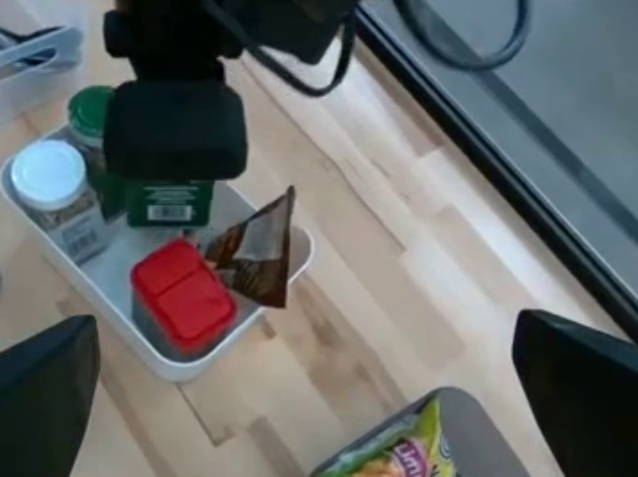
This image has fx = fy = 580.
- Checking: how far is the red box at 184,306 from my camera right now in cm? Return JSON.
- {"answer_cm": 36.2}
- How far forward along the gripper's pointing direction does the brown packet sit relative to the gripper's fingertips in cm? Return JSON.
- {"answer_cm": 29.5}
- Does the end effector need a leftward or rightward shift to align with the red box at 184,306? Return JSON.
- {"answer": "left"}
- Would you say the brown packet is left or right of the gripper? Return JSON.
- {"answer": "left"}
